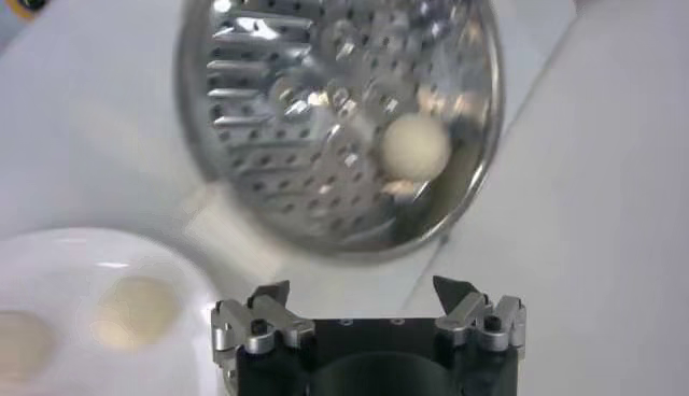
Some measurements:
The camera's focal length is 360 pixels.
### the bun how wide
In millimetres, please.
69mm

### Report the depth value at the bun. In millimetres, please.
364mm

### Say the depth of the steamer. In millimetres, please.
343mm

